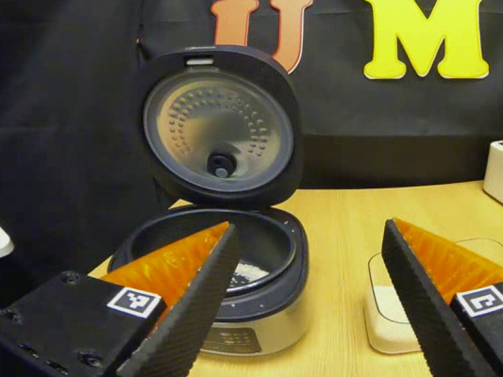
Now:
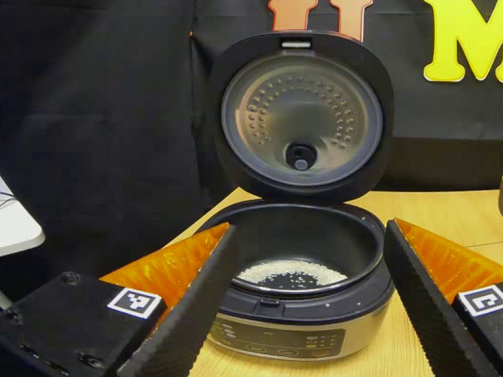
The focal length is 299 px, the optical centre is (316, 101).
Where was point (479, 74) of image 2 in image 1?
[421, 71]
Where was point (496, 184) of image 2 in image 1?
[445, 179]
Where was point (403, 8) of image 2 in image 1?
[343, 7]
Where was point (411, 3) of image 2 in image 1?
[351, 1]
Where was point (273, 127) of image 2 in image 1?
[193, 138]
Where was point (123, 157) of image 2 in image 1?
[80, 166]
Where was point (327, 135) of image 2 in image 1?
[244, 144]
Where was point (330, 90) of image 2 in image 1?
[240, 102]
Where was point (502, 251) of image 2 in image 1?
hidden
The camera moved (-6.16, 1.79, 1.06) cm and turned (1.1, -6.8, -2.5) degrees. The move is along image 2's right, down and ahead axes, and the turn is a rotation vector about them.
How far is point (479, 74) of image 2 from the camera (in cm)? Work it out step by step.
Same point in image 1: (421, 71)
Lens distortion: too large to triangulate
Depth ≈ 66.9 cm
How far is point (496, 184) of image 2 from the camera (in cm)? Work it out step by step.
Same point in image 1: (445, 179)
Lens distortion: too large to triangulate
Depth ≈ 68.8 cm
